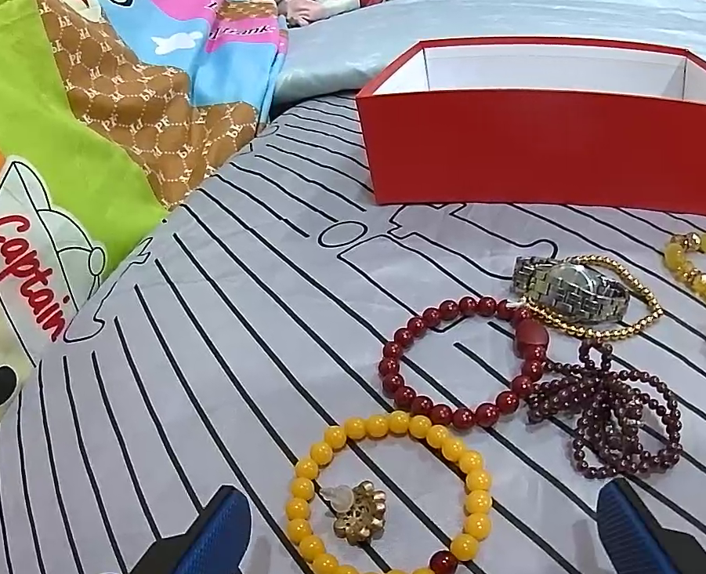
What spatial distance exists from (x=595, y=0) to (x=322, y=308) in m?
0.99

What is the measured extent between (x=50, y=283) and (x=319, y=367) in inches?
7.69

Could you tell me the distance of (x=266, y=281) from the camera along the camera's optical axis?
0.24 meters

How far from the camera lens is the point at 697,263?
0.18 meters

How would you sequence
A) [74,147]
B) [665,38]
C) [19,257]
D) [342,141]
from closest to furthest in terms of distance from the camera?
[19,257] < [74,147] < [342,141] < [665,38]

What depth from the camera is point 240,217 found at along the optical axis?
0.981 ft

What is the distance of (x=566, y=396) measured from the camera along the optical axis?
142 millimetres

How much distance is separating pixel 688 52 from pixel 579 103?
0.693 feet

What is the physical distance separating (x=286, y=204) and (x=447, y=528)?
0.731 ft

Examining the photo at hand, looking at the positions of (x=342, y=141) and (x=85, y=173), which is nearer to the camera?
(x=85, y=173)

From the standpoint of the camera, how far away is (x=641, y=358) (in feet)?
0.50

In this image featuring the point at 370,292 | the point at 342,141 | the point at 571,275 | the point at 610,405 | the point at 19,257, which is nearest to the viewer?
the point at 610,405

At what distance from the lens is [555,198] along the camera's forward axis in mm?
238

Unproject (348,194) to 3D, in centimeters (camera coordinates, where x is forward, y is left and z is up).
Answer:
(29.2, 0.4, 5.6)

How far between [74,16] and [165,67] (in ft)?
0.41

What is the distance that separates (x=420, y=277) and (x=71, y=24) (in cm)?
38.6

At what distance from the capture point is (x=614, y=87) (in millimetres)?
333

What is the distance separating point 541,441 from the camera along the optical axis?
138mm

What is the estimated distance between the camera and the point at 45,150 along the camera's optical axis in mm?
263

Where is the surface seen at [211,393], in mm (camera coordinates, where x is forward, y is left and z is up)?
(186, 58, -41)

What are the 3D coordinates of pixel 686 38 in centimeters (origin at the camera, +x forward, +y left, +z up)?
(47.4, -42.6, 35.8)

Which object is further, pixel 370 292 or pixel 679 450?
pixel 370 292
